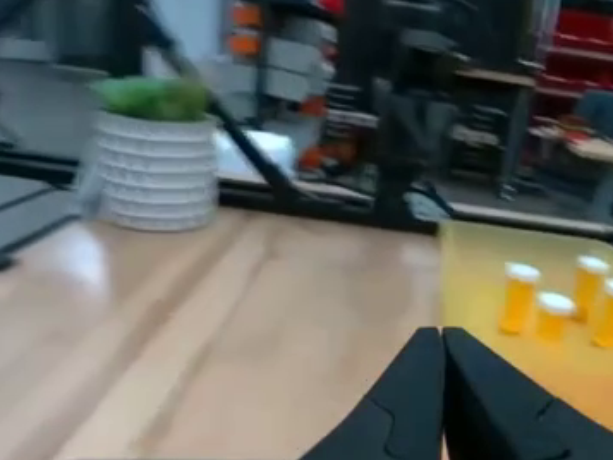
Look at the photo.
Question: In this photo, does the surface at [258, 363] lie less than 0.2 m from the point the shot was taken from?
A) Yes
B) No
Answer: B) No

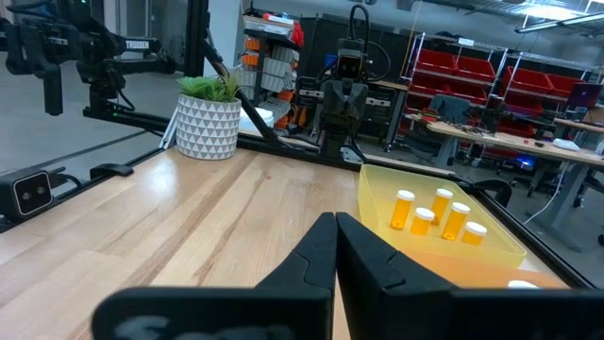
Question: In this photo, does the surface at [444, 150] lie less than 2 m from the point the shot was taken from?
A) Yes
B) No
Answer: B) No

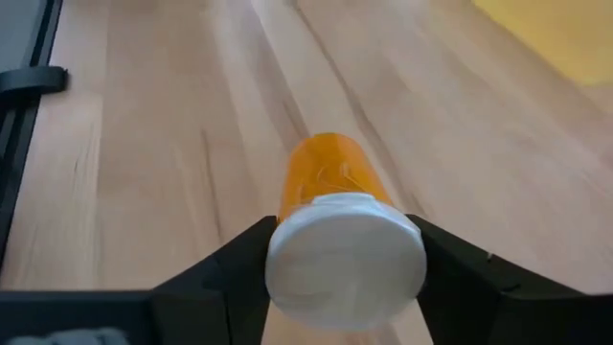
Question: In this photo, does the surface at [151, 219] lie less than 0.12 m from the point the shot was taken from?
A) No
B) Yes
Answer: A) No

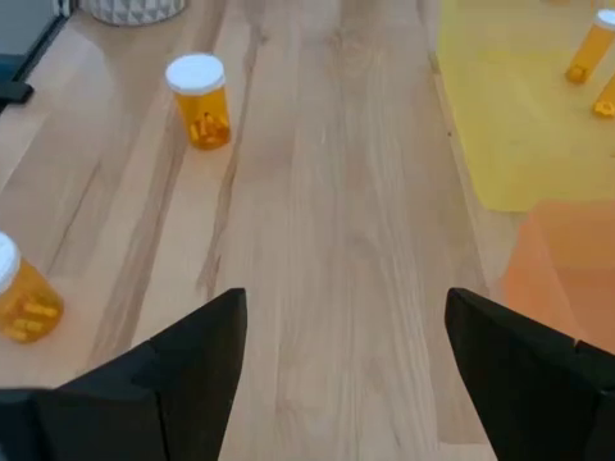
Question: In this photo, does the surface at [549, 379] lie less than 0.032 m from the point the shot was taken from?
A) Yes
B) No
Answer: B) No

